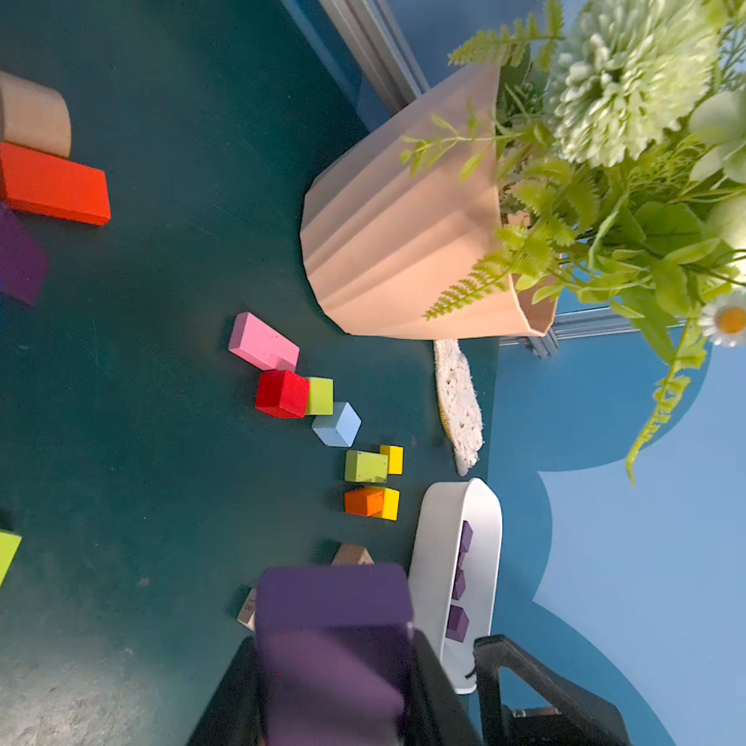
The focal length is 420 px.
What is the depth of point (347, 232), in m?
0.331
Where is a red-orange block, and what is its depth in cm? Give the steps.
Location: (45, 184)
Edge pixels: (43, 214), (59, 157)
Apparent span = √((59 - 43)² + (214 - 157)²) = 59 px
Physical span ≈ 2.9 cm
Distance from the camera = focal length · physical span / apparent span = 420 · 2.9 / 59 = 20.6 cm
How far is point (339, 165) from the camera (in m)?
0.352
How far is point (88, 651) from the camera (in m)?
0.243
